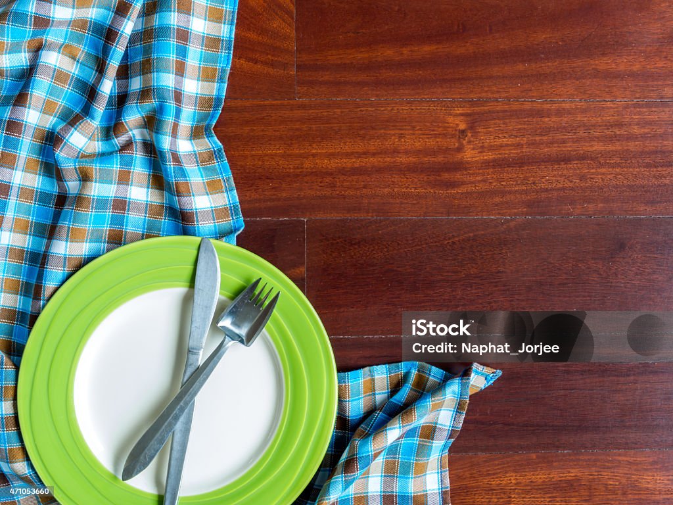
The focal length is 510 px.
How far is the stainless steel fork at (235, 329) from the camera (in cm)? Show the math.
Opposite edges: (266, 284), (125, 481)
True size ≈ 24.0 cm
Apparent size = sqrt((266 - 125)^2 + (481 - 284)^2) = 242 px
Depth = focal length * true size / apparent size = 510 * 24.0 / 242 = 50.6 cm
